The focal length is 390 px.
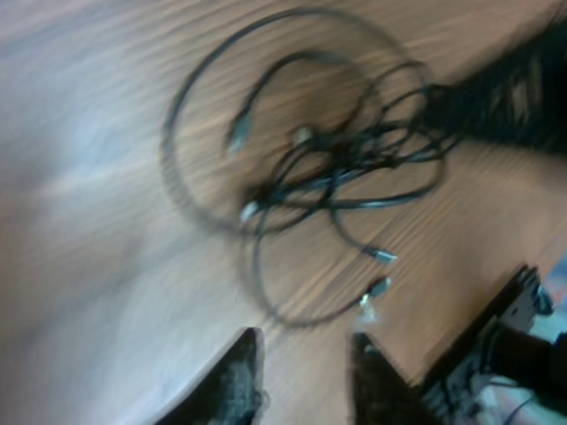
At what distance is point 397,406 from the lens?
0.058m

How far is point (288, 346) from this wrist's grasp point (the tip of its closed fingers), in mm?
263

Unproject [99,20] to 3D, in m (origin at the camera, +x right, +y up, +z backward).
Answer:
(-0.115, 0.121, -0.248)

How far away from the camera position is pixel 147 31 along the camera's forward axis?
26.3cm

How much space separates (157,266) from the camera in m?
0.280

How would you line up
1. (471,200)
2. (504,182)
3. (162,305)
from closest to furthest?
(162,305) < (471,200) < (504,182)

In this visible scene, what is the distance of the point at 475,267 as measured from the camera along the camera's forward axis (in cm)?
48.6

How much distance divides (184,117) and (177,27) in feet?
0.202

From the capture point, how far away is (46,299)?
0.810ft

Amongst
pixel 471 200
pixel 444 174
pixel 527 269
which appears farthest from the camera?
pixel 527 269

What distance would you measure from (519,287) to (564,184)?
0.715 ft

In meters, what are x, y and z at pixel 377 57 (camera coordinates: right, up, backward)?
(0.092, 0.152, -0.369)

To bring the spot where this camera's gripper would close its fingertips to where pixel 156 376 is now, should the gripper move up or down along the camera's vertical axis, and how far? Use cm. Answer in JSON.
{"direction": "down", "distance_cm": 8.6}

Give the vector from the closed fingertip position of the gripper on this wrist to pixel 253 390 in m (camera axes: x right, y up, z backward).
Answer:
(-0.012, -0.004, 0.014)

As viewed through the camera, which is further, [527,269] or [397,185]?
[527,269]

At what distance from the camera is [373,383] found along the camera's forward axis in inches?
2.57

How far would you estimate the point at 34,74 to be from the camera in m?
0.234

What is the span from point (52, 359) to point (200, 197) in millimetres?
140

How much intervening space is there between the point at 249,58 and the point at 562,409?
17.39 inches

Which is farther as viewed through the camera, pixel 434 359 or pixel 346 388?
pixel 434 359

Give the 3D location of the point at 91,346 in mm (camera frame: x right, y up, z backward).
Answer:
(-127, -89, -262)

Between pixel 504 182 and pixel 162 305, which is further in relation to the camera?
pixel 504 182

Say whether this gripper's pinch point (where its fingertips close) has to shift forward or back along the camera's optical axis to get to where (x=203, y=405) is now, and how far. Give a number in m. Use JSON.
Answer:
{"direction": "back", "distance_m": 0.035}

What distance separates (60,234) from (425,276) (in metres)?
0.362

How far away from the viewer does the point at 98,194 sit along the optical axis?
257mm

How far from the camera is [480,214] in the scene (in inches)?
18.99

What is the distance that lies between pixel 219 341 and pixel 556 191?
0.587m
